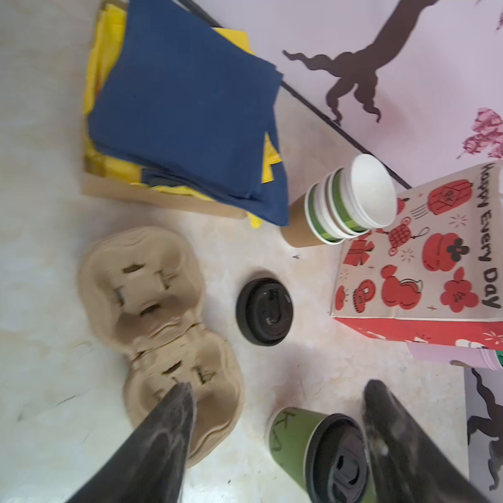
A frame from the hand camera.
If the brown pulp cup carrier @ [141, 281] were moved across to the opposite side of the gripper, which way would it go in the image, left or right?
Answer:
Right.
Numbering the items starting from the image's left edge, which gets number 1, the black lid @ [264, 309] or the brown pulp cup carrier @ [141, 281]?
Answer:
The brown pulp cup carrier.
